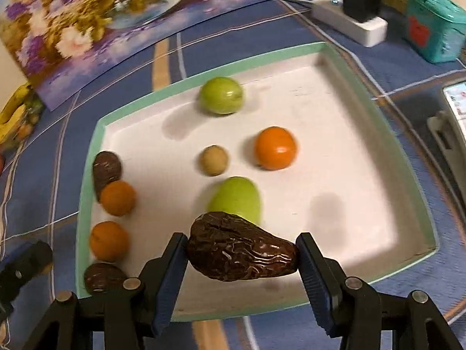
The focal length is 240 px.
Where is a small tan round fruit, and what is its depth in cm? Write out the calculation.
Pixel: (213, 157)
Edge pixels: (207, 147), (221, 173)
Size in the image = √((221 − 207)² + (173 − 147)²) = 30 px
Real size ≈ 2.5 cm
Depth = focal length × real size ÷ size in the image = 240 × 2.5 ÷ 30 = 20.0 cm
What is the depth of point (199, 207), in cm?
20.3
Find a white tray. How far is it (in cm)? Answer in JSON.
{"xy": [349, 189], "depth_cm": 17.6}
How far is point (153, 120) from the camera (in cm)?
26.8
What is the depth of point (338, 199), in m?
0.17
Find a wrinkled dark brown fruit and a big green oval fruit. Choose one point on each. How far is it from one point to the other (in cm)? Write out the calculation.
Wrinkled dark brown fruit: at (226, 247), depth ≈ 9.9 cm
Big green oval fruit: at (237, 196), depth ≈ 16.0 cm
Offset across the image ≈ 1.7 cm
Depth offset = 16.0 − 9.9 = 6.1 cm
Straight-line distance = √(offset across the image² + depth offset²) = √(1.7² + 6.1²) = 6.3 cm
